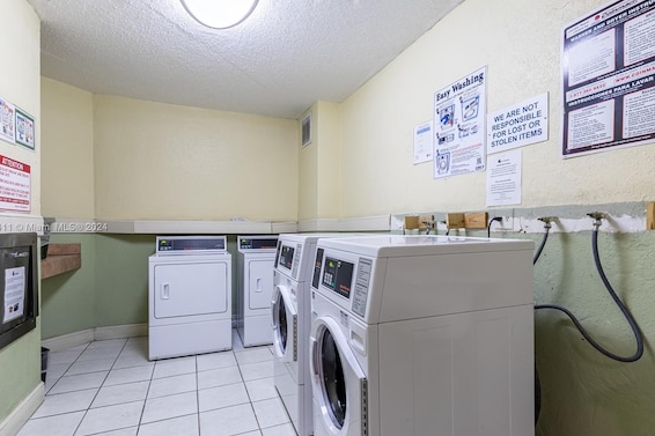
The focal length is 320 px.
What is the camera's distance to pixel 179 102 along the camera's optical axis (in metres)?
3.50

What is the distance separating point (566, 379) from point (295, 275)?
1347 millimetres

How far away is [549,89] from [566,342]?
113 cm

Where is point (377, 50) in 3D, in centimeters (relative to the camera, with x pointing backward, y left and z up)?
(-247, -38, 125)

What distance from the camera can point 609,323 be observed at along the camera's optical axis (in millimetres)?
1246

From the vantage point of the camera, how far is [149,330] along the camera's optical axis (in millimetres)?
2768

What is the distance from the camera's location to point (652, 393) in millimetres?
1121

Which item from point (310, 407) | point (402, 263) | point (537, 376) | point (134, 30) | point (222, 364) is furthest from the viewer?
point (222, 364)

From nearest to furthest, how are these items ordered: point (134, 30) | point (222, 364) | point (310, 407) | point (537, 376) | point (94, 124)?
point (537, 376) < point (310, 407) < point (134, 30) < point (222, 364) < point (94, 124)

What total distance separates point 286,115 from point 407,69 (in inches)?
72.7

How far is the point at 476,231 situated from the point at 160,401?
2.27m

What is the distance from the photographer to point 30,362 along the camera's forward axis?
1.97m

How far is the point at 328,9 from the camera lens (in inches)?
79.2

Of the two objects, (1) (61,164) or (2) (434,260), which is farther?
(1) (61,164)

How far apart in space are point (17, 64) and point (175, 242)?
1697mm

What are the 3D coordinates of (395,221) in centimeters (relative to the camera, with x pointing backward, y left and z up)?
(-248, -52, -3)

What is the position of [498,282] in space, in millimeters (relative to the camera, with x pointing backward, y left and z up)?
(-1207, -642, -245)

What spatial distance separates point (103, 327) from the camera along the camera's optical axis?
3293mm

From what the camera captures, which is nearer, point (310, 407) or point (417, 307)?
point (417, 307)

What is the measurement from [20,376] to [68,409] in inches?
14.2

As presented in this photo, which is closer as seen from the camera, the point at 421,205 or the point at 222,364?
the point at 421,205

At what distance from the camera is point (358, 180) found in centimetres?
311

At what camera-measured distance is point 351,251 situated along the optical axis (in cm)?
122
